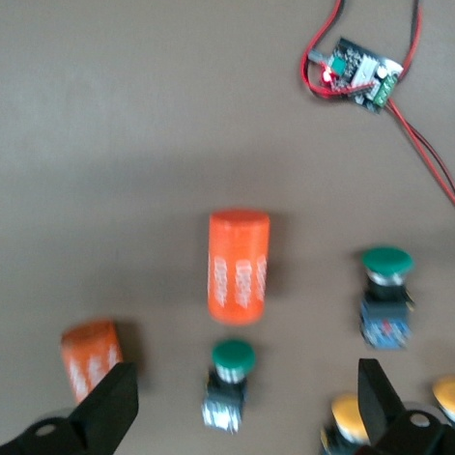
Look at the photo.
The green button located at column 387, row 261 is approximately 1.5 in in width.
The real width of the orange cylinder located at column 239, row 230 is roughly 1.7 in.
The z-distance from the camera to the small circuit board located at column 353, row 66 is 10.4 in.
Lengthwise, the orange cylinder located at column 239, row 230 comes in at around 3.6 in.
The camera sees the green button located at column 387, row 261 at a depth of 11.3 in.
